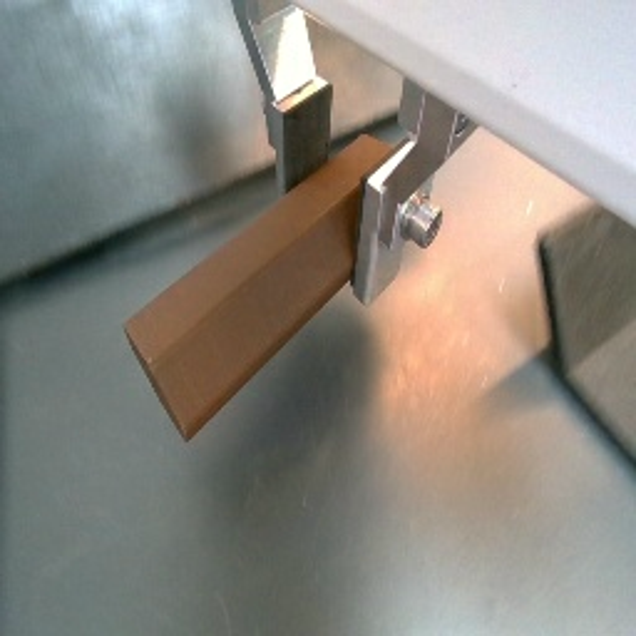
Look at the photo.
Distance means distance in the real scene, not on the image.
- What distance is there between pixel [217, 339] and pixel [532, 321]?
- ~13.4 cm
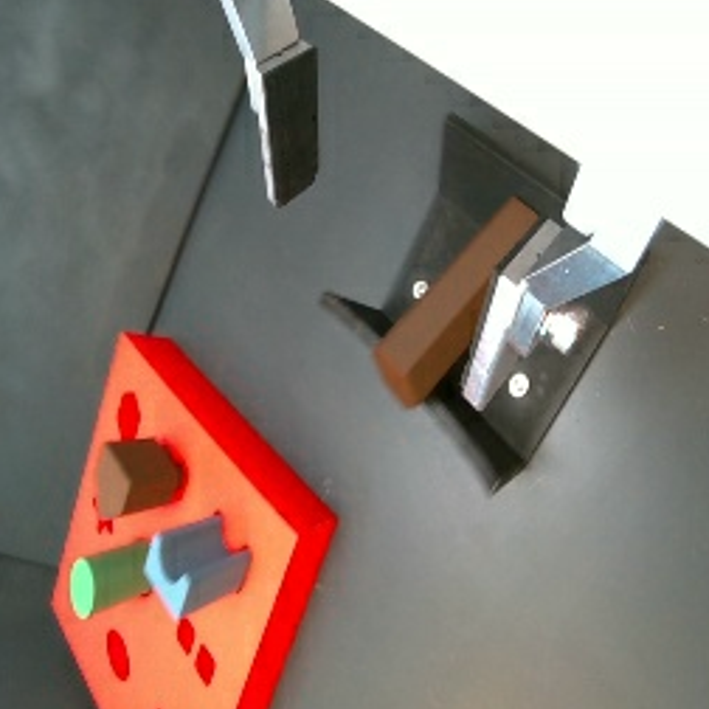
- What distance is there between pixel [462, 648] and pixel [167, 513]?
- ~23.1 cm
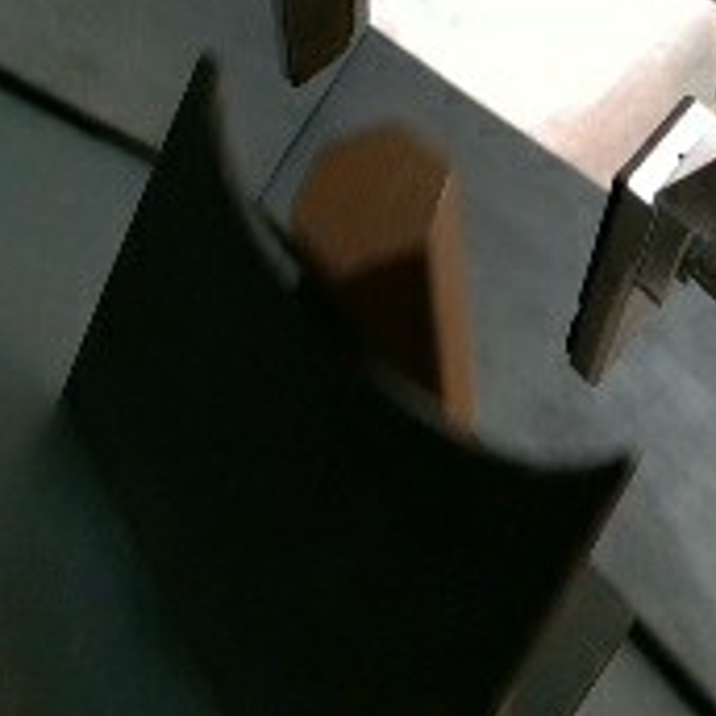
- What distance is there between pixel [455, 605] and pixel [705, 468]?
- ~28.0 cm
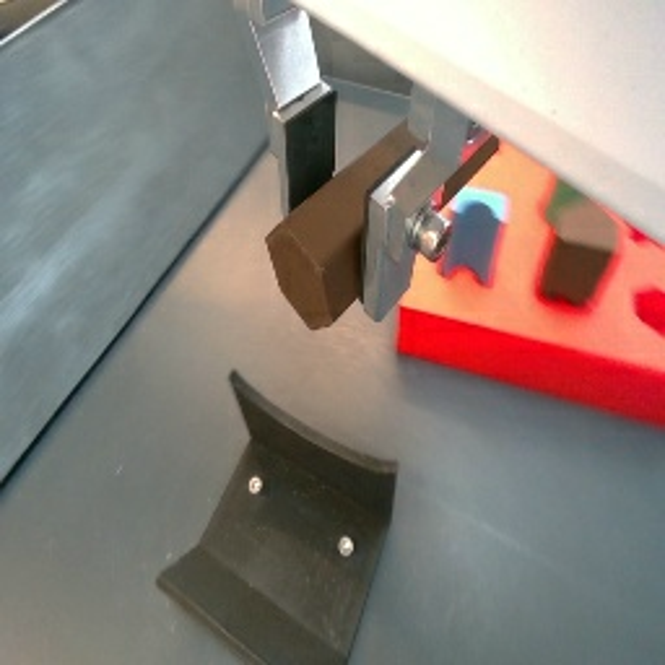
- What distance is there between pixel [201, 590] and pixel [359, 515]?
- ~11.2 cm
